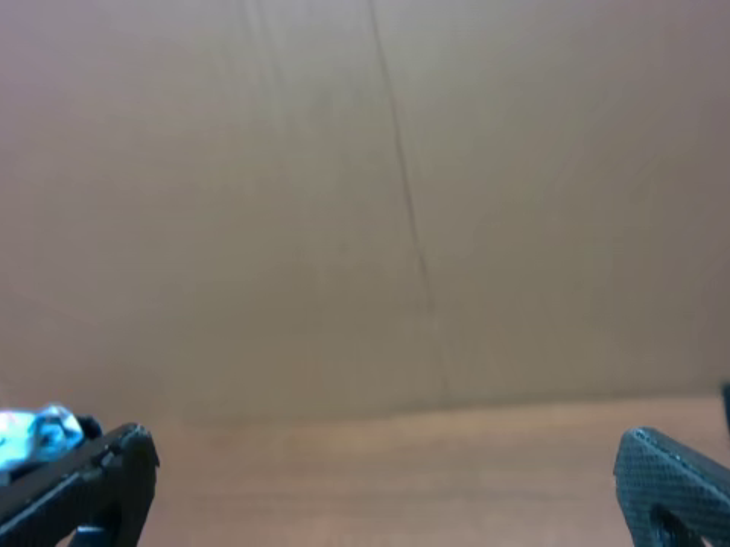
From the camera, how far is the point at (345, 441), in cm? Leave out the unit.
68.7
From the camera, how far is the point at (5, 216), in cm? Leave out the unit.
77.3
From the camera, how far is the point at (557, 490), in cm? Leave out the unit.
51.4
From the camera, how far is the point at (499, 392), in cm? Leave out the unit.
68.9
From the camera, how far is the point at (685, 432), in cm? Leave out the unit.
54.7
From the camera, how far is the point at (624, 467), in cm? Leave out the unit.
9.1
